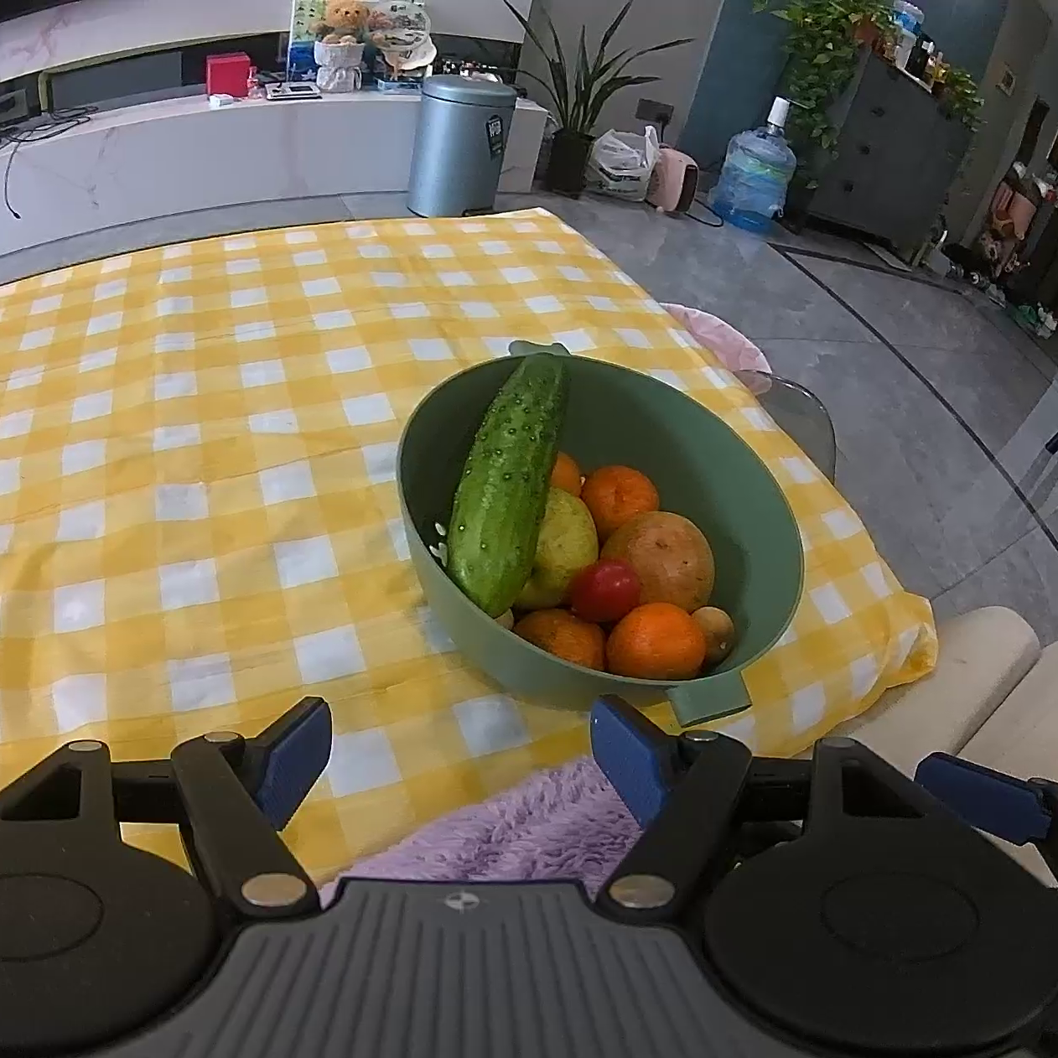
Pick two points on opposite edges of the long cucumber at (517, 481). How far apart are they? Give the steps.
True span: about 3.5 cm
Edges: (463, 469), (550, 488)
Span in pixels = sqrt((550 - 463)^2 + (488 - 469)^2) = 89 px
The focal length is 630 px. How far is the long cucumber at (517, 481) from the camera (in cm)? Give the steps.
Distance = focal length * true span / span in pixels = 630 * 3.5 / 89 = 24.8 cm
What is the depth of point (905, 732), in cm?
30.6
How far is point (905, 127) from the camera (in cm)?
177.6
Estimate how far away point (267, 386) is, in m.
0.399
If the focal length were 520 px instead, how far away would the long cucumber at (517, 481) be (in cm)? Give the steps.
Distance = focal length * true span / span in pixels = 520 * 3.5 / 89 = 20.4 cm
